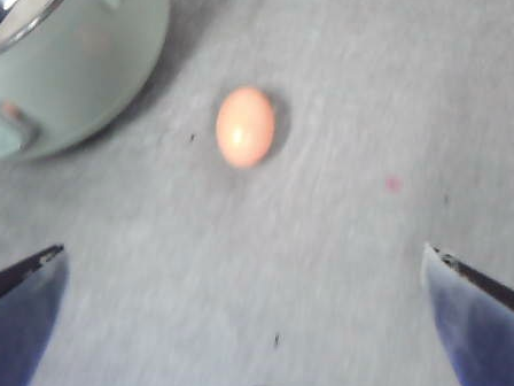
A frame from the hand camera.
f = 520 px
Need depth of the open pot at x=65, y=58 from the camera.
13.1 inches

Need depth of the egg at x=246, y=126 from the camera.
14.3 inches

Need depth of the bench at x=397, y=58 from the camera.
15.6 inches

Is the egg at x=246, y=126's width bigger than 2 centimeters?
Yes

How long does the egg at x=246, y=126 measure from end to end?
2.4 inches

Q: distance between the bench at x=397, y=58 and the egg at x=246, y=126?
5.2 inches

